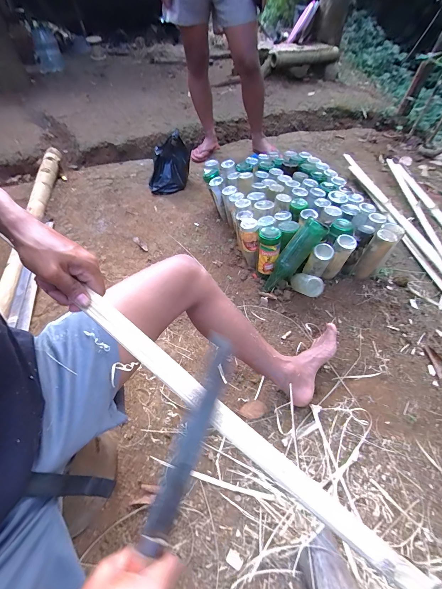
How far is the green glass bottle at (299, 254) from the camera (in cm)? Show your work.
Endpoints: (320, 222), (264, 290)
True span: about 27.3 cm
Apparent span = sqrt((320 - 264)^2 + (290 - 222)^2) = 88 px
Focal length: about 270 px
Distance from the camera = focal length * true span / apparent span = 270 * 27.3 / 88 = 83.8 cm
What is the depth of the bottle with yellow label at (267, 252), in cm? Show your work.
Endpoints: (269, 226), (266, 278)
True span: about 17.1 cm
Apparent span = sqrt((269 - 266)^2 + (278 - 226)^2) = 52 px
Distance from the camera = focal length * true span / apparent span = 270 * 17.1 / 52 = 88.8 cm
